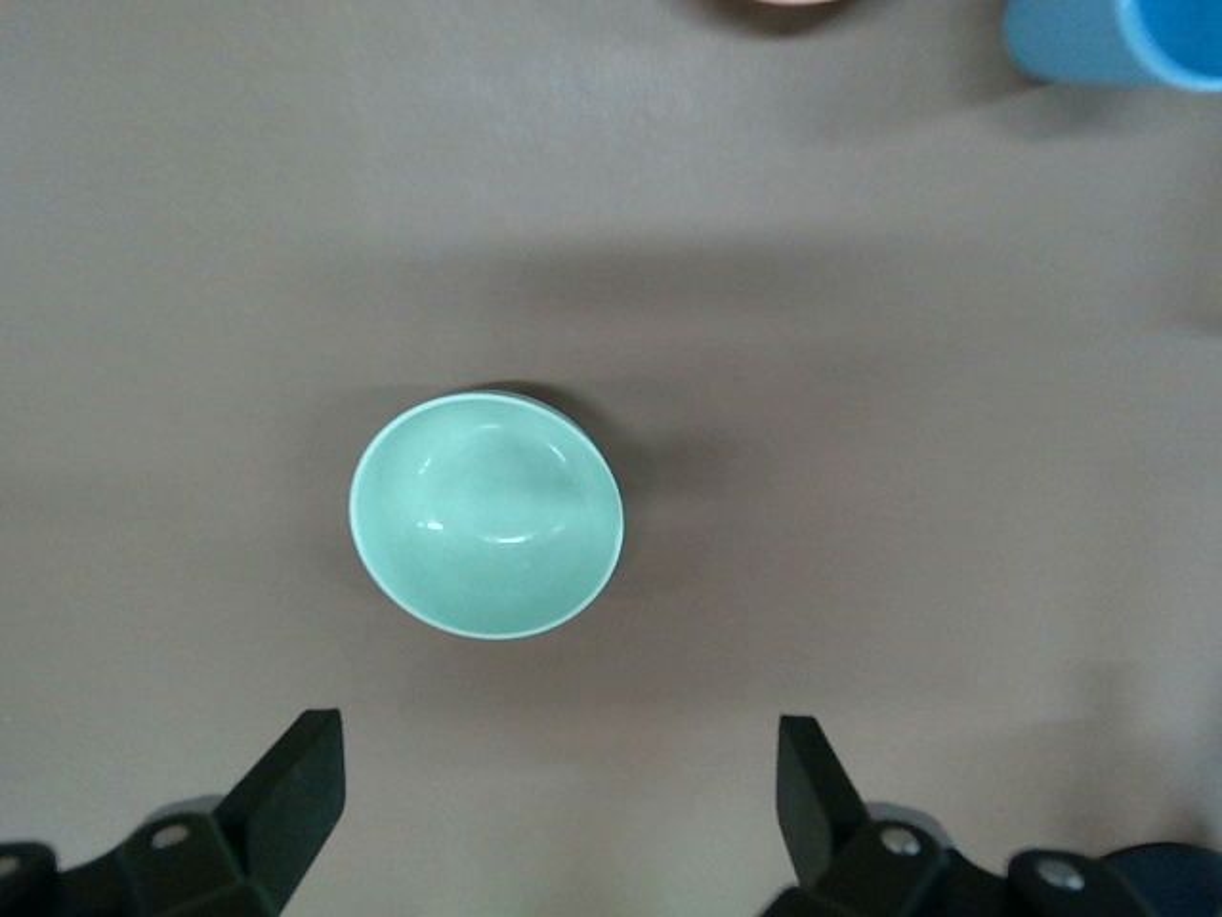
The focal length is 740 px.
- the green bowl at [485, 511]_width: 0.136 m.
- farther from lens, the blue cup at [1104, 42] or the green bowl at [485, 511]: The green bowl.
